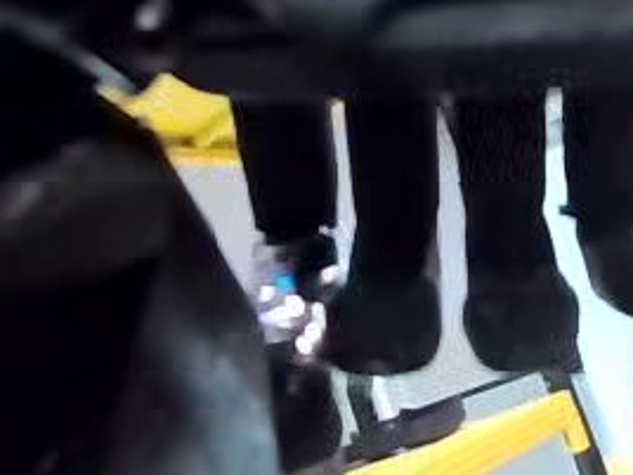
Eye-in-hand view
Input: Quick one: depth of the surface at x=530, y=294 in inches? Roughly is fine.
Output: 4in
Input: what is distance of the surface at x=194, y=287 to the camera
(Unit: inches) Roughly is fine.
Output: 3in
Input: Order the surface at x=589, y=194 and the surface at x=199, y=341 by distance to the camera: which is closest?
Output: the surface at x=199, y=341
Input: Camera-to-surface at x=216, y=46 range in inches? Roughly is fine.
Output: 3in
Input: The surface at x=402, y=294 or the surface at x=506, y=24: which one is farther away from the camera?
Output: the surface at x=402, y=294
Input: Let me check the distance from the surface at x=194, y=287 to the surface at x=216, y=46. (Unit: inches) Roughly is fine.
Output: 1in
